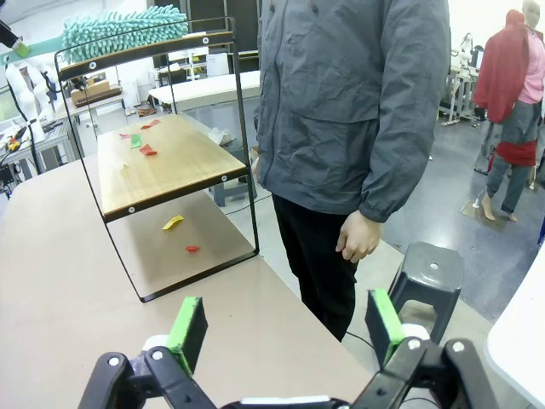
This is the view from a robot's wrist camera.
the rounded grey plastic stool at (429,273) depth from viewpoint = 1.023 m
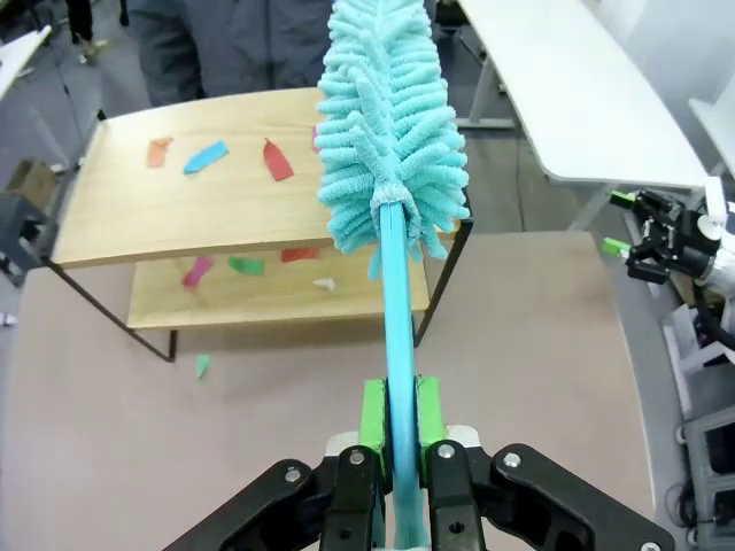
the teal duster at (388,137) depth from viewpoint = 0.156 m
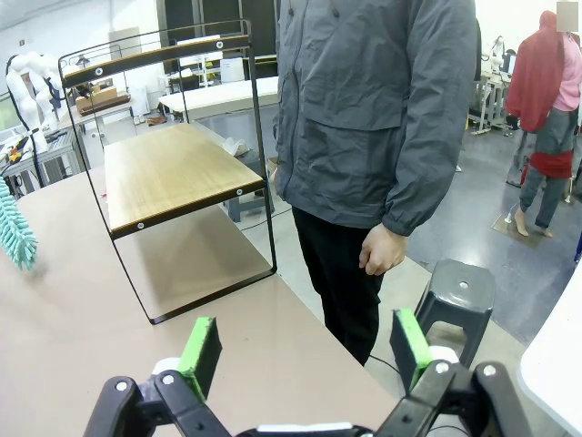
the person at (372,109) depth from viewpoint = 0.511 m
